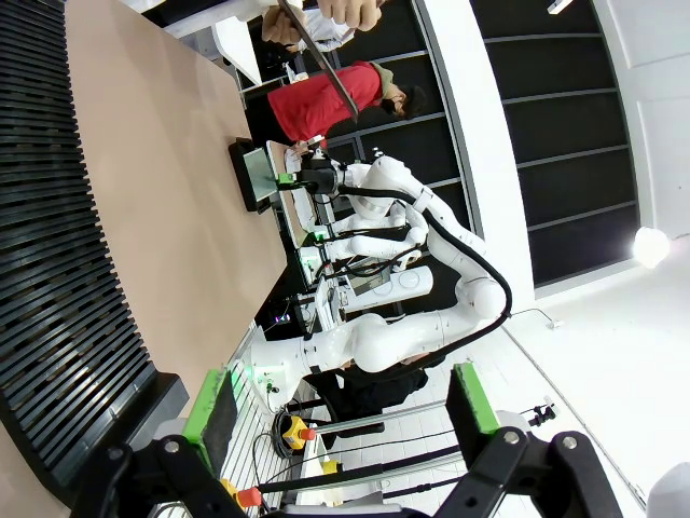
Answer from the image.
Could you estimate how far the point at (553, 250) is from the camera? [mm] The camera is 5156 millimetres from the point at (553, 250).
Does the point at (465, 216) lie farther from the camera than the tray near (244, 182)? yes
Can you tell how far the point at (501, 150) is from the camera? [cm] Somewhere near 455.8 centimetres.
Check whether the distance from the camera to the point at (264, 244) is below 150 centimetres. yes
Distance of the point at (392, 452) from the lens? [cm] Close to 335.7 centimetres.
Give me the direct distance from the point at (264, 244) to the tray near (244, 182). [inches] Looks like 7.1 inches.
